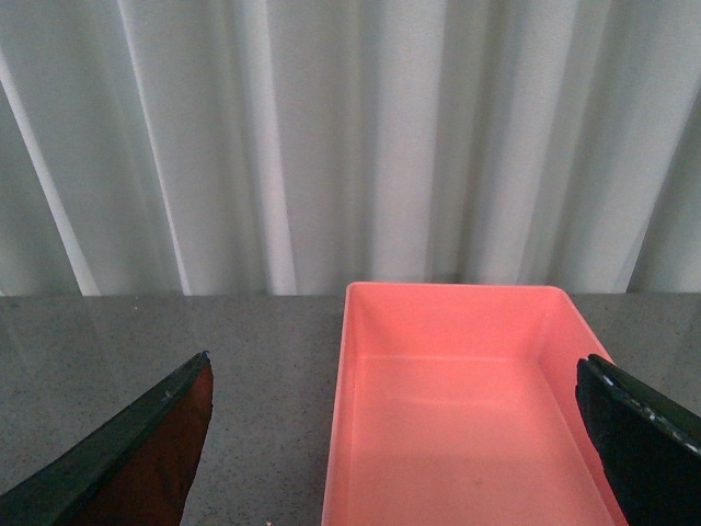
What's the left-right separation from the fingertips to the bin seen at x=455, y=322? Right: 115 mm
How far is the bin seen at x=455, y=322 beyond where the jaws currently end, along the gripper axis? 344 mm
